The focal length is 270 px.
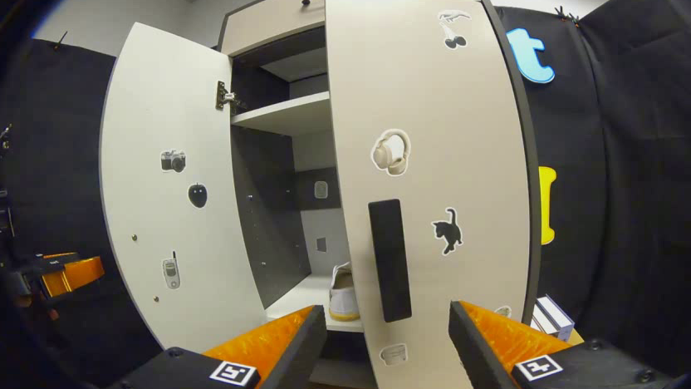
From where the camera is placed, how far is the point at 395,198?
1.081 feet

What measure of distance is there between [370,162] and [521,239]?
247 mm

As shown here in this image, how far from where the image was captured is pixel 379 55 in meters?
0.315

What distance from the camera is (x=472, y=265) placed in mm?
329

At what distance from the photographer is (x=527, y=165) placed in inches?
11.97

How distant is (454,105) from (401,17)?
177 millimetres

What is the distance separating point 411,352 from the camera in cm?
34.7

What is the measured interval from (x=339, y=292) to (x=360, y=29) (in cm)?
50.7

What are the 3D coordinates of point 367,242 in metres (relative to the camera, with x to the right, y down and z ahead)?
(0.027, 0.069, 0.330)

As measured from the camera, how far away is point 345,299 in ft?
1.542

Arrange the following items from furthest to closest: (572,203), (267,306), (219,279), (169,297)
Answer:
(572,203), (267,306), (219,279), (169,297)

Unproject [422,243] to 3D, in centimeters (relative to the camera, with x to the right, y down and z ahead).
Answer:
(10.0, 7.3, 33.5)

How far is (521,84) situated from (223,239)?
1.812 ft

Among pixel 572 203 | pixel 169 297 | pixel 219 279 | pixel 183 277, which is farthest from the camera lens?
pixel 572 203

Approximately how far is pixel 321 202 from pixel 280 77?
405 millimetres

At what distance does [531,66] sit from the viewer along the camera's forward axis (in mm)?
693

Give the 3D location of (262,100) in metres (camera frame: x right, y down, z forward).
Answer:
(-0.199, -0.244, 0.569)

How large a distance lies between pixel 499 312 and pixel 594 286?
0.935 metres

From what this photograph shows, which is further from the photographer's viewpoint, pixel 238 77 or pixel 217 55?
pixel 238 77

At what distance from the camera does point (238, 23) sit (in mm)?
412

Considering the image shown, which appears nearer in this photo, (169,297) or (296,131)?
(169,297)

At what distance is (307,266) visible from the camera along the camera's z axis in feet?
2.390

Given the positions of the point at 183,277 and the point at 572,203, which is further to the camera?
the point at 572,203
